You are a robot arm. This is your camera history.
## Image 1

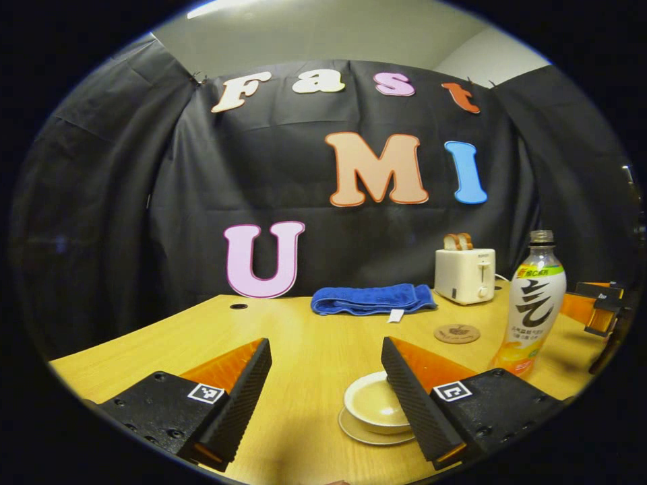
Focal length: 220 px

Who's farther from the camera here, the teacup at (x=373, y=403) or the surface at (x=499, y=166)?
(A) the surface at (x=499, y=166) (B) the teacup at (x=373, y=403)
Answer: (A)
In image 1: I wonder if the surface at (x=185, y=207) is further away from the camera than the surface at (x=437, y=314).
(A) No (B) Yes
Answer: (B)
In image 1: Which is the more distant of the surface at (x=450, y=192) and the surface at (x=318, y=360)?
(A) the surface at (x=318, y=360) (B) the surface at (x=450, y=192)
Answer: (B)
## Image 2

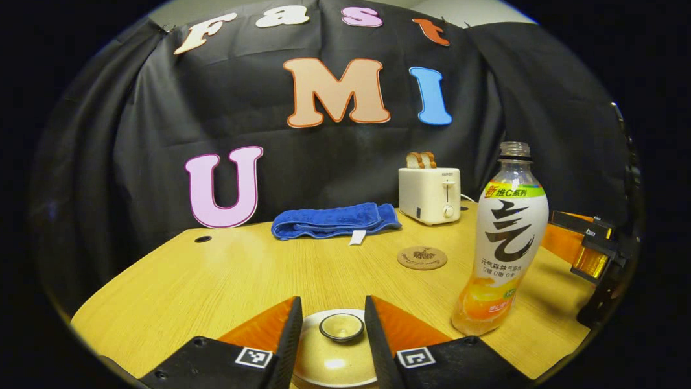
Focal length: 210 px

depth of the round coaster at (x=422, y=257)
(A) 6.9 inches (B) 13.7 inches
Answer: (B)
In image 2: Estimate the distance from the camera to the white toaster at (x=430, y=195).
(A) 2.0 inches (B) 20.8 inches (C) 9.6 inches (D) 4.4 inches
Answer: (B)
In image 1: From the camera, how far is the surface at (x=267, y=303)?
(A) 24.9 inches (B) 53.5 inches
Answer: (A)
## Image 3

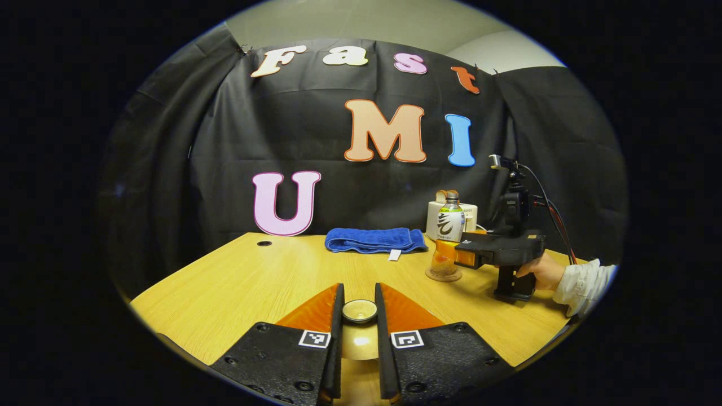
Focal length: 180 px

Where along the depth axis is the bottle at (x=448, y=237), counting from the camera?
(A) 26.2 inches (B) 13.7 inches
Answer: (B)
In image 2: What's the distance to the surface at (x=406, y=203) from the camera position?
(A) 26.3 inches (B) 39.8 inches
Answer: (A)
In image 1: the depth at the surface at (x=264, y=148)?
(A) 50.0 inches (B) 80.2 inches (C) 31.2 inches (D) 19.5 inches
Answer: (C)
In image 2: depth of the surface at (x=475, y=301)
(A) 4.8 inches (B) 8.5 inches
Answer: (A)
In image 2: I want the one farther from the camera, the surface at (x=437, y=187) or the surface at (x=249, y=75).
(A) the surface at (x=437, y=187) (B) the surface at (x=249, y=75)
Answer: (B)
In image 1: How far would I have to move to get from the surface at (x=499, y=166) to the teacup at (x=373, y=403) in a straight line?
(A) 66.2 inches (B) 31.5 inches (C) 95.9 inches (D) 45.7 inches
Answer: (D)
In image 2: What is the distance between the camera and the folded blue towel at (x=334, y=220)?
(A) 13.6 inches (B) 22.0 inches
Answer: (B)
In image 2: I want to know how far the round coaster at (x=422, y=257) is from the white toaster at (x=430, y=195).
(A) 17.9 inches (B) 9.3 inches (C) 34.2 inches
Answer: (B)
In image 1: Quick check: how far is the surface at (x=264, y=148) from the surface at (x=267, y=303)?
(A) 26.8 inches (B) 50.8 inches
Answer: (A)
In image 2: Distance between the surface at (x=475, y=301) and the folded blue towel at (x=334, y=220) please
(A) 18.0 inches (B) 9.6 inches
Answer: (A)
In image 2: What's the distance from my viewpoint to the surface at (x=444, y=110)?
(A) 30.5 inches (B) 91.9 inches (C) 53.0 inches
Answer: (A)
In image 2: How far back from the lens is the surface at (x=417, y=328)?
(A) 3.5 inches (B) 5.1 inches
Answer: (A)
